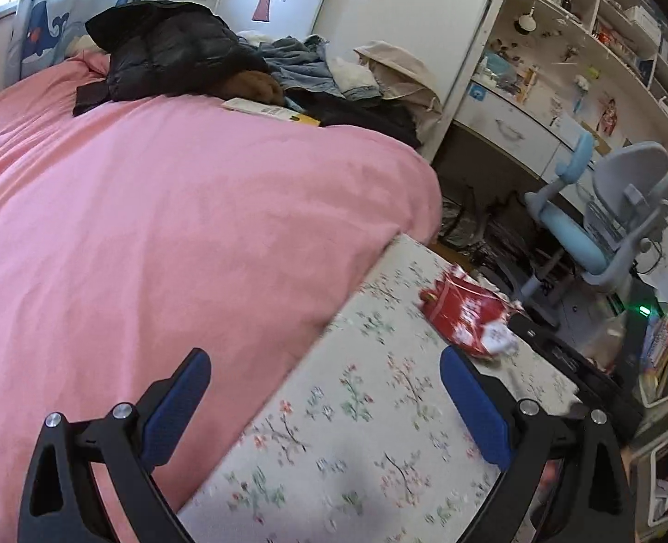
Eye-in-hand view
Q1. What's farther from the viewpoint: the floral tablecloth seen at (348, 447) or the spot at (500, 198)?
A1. The spot at (500, 198).

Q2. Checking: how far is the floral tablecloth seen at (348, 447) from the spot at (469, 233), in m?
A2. About 1.369 metres.

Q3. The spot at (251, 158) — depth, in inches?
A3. About 13.3 inches.

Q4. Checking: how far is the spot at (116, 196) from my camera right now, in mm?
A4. About 218 millimetres.

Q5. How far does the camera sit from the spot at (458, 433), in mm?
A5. About 227 millimetres.

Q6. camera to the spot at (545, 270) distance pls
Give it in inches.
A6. About 33.7 inches.

